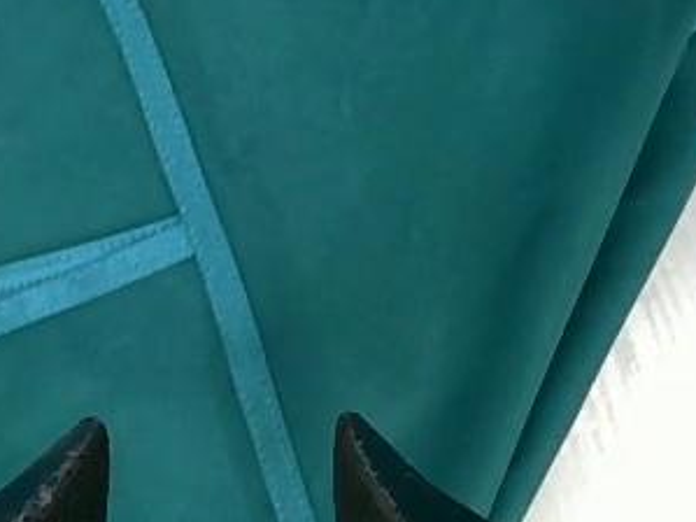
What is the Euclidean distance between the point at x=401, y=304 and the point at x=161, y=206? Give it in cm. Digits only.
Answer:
6.5
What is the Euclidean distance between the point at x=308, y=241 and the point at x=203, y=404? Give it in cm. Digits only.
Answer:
4.9
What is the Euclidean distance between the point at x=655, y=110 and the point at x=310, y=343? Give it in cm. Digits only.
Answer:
9.6
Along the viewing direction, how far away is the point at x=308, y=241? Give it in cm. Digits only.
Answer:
22.7
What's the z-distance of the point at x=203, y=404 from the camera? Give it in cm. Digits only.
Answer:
22.7
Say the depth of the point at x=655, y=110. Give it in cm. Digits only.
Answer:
22.1
